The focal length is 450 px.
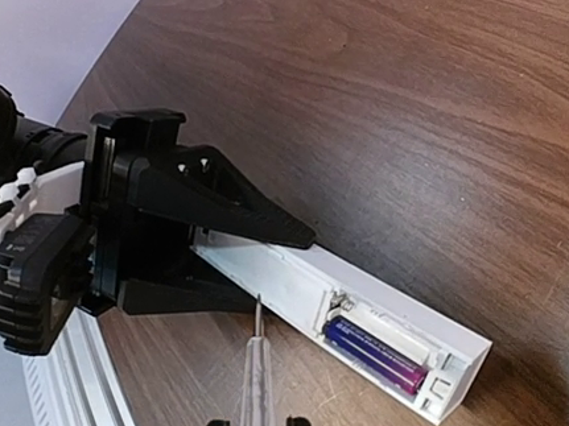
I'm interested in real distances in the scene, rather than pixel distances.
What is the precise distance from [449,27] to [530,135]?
0.083 metres

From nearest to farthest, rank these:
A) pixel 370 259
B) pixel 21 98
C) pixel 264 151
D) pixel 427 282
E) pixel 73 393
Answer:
pixel 427 282 < pixel 370 259 < pixel 264 151 < pixel 73 393 < pixel 21 98

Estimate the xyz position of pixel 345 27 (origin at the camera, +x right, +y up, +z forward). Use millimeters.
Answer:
(40, 119, 270)

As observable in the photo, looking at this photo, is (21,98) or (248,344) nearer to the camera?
(248,344)

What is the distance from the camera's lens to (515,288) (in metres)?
0.155

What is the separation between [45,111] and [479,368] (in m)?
0.677

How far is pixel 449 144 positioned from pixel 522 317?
3.34 inches

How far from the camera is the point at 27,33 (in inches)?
21.31

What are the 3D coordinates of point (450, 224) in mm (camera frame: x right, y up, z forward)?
(71, -5, 182)

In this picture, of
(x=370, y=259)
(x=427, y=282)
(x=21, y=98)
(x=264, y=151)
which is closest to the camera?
(x=427, y=282)

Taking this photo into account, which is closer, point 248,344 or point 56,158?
point 56,158

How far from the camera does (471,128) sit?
0.626 ft

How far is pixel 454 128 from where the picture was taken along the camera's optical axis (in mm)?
197

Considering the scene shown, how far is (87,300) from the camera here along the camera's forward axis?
20.2 cm

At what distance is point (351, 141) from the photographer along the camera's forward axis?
23.3cm

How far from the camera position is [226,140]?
0.990 ft

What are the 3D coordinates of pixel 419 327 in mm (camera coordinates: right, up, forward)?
(45, -38, 143)

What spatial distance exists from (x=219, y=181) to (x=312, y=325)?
85 millimetres

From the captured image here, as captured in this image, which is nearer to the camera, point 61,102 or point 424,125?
point 424,125

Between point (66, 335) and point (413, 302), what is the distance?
31.0 cm

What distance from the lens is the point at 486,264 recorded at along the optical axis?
16.6cm

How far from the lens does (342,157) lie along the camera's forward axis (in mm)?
233

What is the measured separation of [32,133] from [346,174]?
171mm
